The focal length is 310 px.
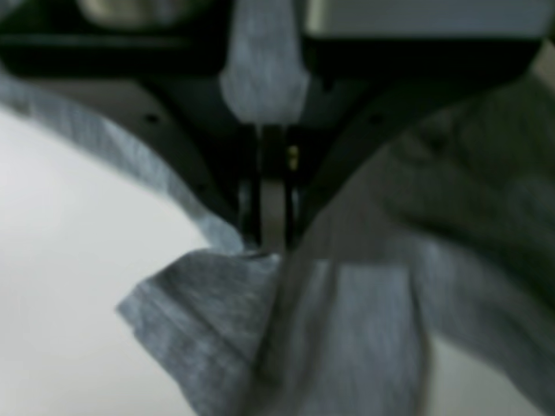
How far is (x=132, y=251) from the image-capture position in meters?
0.145

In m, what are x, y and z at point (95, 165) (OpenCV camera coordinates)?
(-0.086, -0.020, 0.143)

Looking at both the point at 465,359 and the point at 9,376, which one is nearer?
the point at 9,376

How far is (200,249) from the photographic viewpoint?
147mm

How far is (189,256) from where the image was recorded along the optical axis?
0.481 feet

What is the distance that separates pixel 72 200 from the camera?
14.0 cm

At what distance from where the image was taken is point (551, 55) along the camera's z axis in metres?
0.224

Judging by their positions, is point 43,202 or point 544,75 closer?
point 43,202

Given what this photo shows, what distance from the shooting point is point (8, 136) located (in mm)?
135

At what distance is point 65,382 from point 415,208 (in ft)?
0.626

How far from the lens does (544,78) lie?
0.724 feet

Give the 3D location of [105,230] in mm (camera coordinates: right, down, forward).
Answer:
(-81, 11, 143)

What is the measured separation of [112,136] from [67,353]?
10.0 centimetres

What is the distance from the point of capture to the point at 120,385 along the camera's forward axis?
0.140 m

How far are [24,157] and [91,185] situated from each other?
3.0 centimetres

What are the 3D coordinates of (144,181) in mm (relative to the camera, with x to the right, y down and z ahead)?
(-65, -13, 147)

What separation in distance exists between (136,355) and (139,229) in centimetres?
5.8

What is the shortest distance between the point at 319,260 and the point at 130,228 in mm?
95

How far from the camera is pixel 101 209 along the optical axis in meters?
0.143
